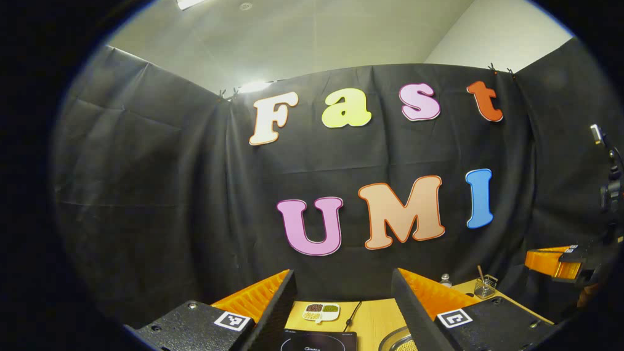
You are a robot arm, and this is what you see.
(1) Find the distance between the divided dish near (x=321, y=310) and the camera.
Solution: About 67.9 cm
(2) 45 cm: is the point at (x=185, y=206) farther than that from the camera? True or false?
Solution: True
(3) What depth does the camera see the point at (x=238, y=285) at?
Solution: About 84.7 cm
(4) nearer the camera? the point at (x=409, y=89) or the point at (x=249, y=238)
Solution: The point at (x=409, y=89)
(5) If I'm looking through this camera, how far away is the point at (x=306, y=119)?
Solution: About 89.4 cm
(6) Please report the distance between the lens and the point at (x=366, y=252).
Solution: About 74.1 cm
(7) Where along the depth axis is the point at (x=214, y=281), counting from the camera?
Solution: About 75.3 cm
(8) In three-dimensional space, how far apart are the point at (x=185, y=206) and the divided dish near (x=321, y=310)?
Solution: About 80.4 cm
